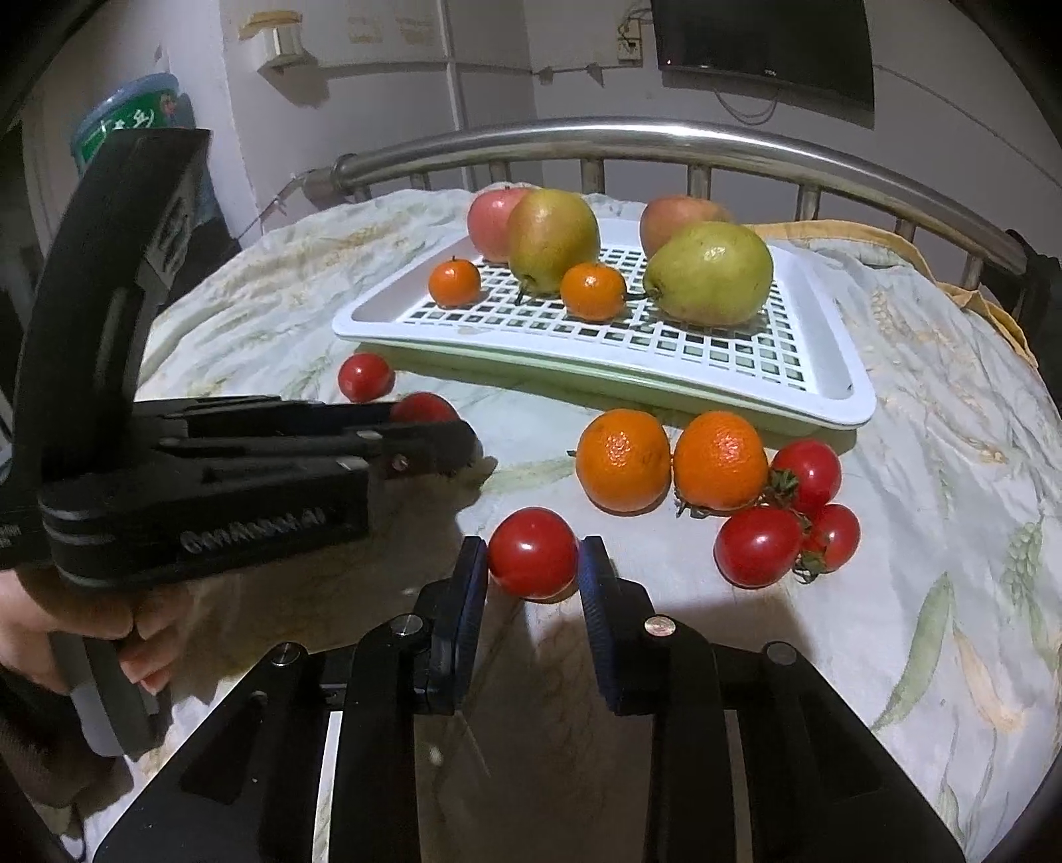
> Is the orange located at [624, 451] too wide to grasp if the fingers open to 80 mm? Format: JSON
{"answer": false}
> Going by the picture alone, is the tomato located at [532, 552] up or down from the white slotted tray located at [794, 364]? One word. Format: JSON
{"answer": "down"}
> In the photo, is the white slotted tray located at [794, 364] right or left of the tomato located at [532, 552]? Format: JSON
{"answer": "right"}
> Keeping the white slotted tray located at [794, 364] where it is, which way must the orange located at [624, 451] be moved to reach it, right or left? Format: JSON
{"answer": "right"}
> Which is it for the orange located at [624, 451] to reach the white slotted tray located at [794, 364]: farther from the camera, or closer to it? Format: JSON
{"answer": "farther"}
